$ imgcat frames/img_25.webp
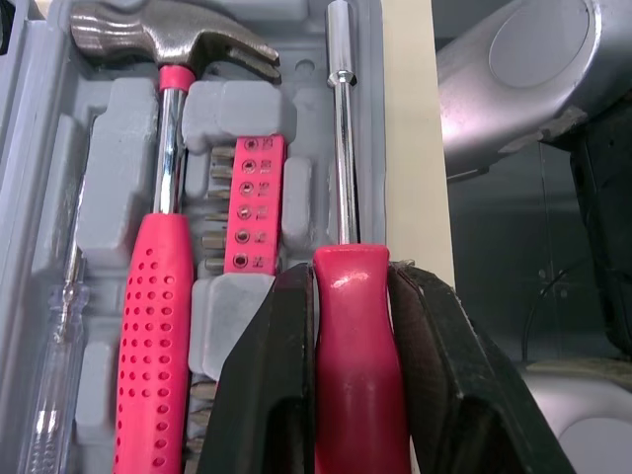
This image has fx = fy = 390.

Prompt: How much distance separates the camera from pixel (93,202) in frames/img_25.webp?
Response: 12.5cm

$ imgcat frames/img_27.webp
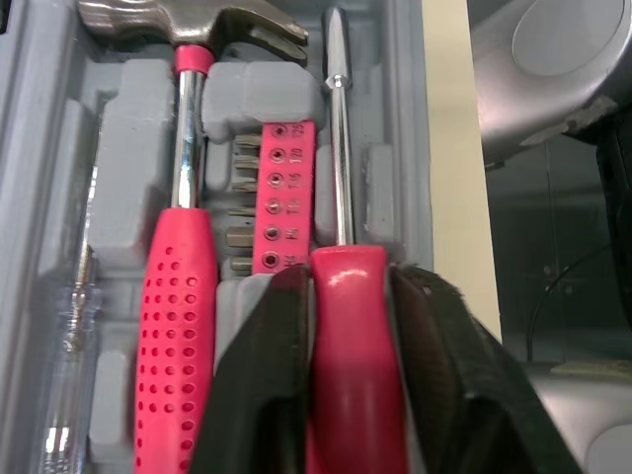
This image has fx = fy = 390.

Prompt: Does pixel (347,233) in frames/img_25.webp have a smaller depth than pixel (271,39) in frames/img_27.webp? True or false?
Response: True

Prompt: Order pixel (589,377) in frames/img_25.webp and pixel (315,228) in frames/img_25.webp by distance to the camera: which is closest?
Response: Pixel (315,228) in frames/img_25.webp

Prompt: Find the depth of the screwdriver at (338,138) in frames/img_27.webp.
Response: 11.5cm

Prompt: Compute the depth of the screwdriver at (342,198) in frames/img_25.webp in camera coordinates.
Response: 11.1cm

